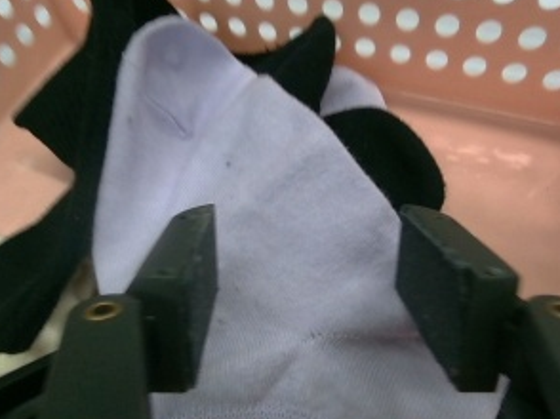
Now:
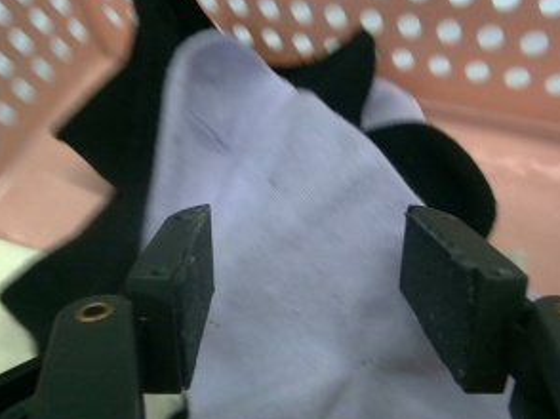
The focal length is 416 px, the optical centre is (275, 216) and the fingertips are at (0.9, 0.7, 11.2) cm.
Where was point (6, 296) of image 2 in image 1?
out of view
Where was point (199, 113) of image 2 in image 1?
[159, 99]
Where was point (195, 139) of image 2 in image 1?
[154, 125]
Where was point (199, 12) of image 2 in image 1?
out of view
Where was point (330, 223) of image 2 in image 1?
[281, 200]
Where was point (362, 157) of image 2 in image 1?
[316, 139]
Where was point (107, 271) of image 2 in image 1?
[64, 256]
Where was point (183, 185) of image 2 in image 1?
[140, 168]
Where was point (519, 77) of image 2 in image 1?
[476, 66]
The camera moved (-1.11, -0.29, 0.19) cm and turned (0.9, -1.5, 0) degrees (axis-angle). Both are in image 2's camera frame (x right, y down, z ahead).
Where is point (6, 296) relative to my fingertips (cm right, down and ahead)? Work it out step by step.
Match in image 1: out of view, so can't triangulate
Estimated depth ≈ 14.6 cm
Right of the camera = (x - centre x) · depth / focal length = (6 - 275) · 14.6 / 416 = -9.4 cm
Down from the camera = (y - centre y) · depth / focal length = (296 - 216) · 14.6 / 416 = 2.8 cm
Offset = (right, down, depth) - fingertips = (-9.4, 2.8, 14.6) - (0.9, 0.7, 11.2) = (-10.3, 2.1, 3.4) cm
Between the fingers? no
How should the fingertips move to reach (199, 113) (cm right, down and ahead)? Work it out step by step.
Match in image 1: (159, 99)
Lens distortion: small
With the camera's turn undone = (159, 99) rotated by (-0.9, 1.5, 0) degrees = (171, 107)
Shift in x = 171 - 199 = -28 px
Pixels from centre = 171 - 275 = -104 px
Depth = (focal length · move right - pixels from centre · move ahead) / shift = (416 · (-1.11) - (-104) · 0.19) / (-28) = (-461.76 - (-19.76)) / (-28) = -442 / (-28) = 15.8 cm
Right of the camera = (x - centre x) · depth / focal length = (199 - 275) · 15.8 / 416 = -2.9 cm
Down from the camera = (y - centre y) · depth / focal length = (113 - 216) · 15.8 / 416 = -3.9 cm
Offset = (right, down, depth) - fingertips = (-2.9, -3.9, 15.8) - (0.9, 0.7, 11.2) = (-3.8, -4.6, 4.6) cm
Between the fingers? no
